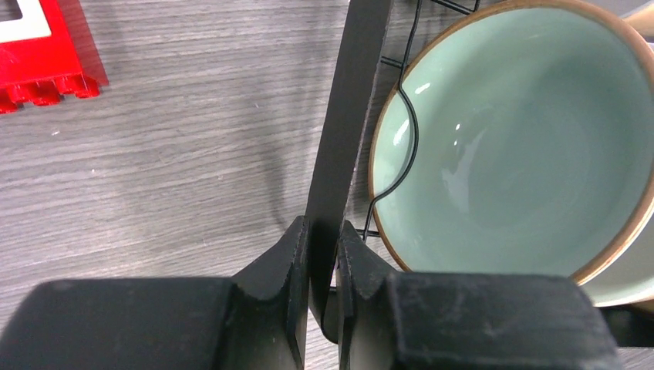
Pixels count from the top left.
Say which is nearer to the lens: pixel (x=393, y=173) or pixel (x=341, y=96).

Pixel (x=341, y=96)

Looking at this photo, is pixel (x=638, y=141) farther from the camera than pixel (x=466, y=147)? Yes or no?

No

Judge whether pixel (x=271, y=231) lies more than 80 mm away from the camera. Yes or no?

Yes

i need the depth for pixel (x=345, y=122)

About 113 mm

